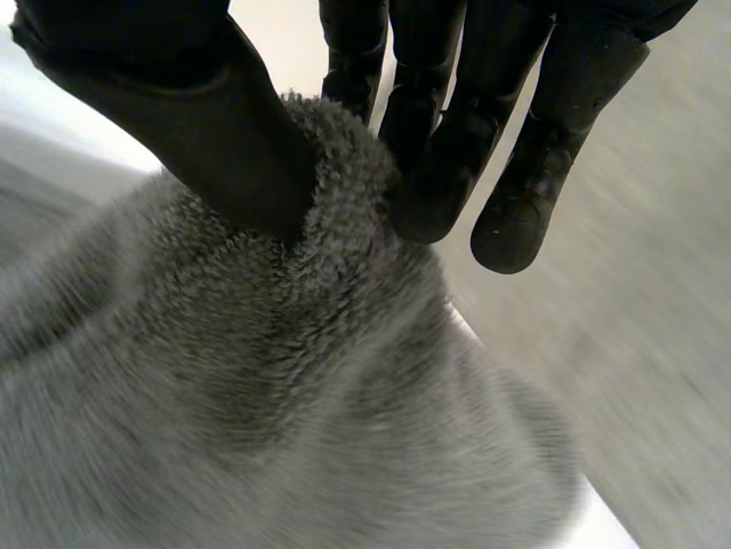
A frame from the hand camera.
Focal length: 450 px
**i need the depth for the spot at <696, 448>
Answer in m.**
0.501m

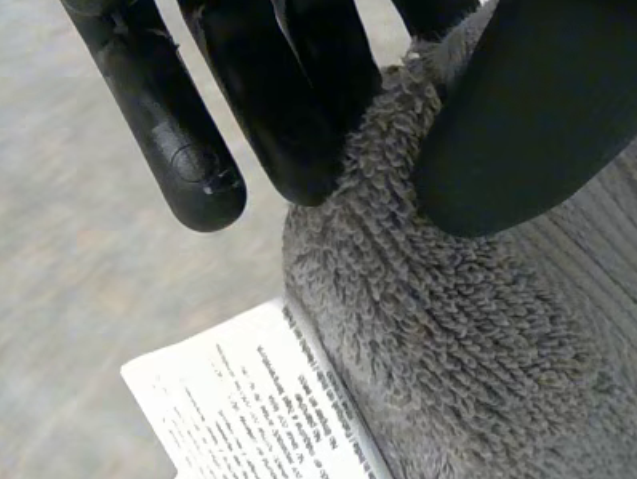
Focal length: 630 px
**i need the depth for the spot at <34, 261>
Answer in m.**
0.589m

